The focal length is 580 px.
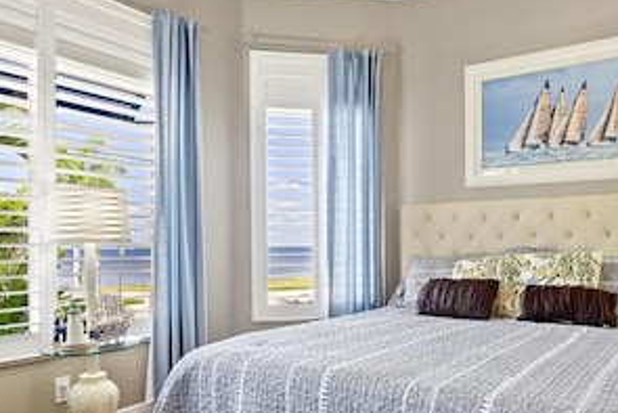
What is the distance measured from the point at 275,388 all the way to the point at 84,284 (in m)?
1.49

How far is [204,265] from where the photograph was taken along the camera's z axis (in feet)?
12.2

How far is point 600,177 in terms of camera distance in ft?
11.2

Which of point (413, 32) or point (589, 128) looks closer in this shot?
point (589, 128)

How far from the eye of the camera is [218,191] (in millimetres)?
3978

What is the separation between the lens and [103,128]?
3277mm

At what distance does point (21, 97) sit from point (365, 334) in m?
2.04

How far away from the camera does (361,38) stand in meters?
4.29

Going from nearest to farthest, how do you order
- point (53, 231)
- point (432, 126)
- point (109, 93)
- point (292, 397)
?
1. point (292, 397)
2. point (53, 231)
3. point (109, 93)
4. point (432, 126)

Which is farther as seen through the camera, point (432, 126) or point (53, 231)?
point (432, 126)

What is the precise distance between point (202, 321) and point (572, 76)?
2744 mm

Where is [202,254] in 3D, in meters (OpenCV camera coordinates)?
(-0.66, 0.31, 3.62)

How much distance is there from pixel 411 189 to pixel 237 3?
5.96 ft

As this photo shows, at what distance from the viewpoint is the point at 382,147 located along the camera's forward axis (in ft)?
13.9

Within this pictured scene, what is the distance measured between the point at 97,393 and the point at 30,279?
653 mm

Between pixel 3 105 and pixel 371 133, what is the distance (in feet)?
7.51

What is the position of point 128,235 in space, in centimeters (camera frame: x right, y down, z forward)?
(-87, 15, 286)

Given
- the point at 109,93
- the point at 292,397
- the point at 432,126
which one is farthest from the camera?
the point at 432,126

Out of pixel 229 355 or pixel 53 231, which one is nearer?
pixel 229 355

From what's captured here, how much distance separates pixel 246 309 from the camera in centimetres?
408

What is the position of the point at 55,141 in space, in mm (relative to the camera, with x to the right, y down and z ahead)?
(-1290, -322, 3038)

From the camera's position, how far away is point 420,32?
4213 mm

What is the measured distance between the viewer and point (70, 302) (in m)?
2.86
